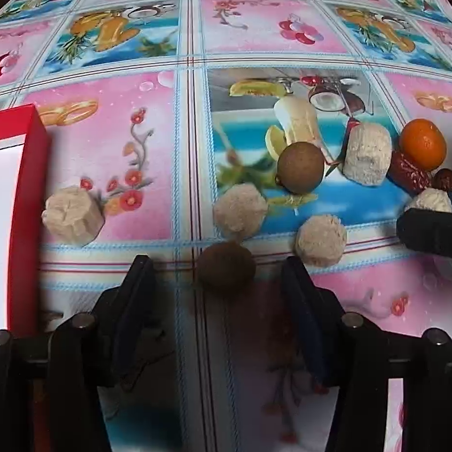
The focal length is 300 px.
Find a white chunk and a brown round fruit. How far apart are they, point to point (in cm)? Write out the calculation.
White chunk: at (368, 150), depth ≈ 13.4 cm
Brown round fruit: at (301, 163), depth ≈ 13.0 cm
Difference across the image ≈ 3.8 cm
Depth difference = 13.4 − 13.0 = 0.4 cm
Straight-line distance = √(difference across the image² + depth difference²) = √(3.8² + 0.4²) = 3.8 cm
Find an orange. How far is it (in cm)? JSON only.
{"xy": [422, 143], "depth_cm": 13.7}
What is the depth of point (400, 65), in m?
0.22
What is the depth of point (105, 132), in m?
0.17
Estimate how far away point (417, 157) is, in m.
0.14
